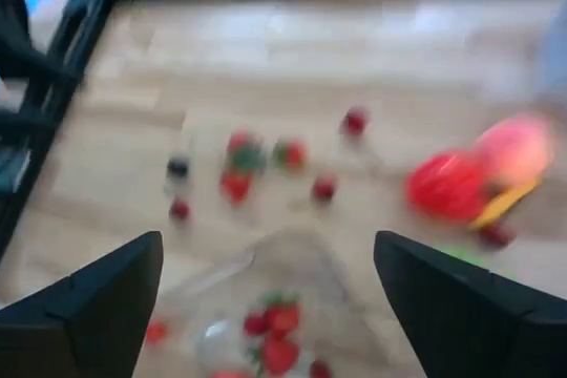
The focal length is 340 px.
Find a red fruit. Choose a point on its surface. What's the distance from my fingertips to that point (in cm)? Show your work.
Where the fingertips would meet: pixel (279, 244), depth: about 10.9 cm
Red fruit: pixel (279, 350), depth: about 28.7 cm
Forward = object depth - fingertip depth = 28.7 - 10.9 = 17.8 cm
Right of the fingertips: about 1.8 cm
Down from the fingertips: about 12.0 cm
Straight-line distance = sqrt(forward^2 + right^2 + down^2) = sqrt(17.8^2 + 1.8^2 + 12.0^2) = 21.5 cm
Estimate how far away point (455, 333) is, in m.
0.074
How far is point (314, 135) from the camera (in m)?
0.371
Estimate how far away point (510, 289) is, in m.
0.068
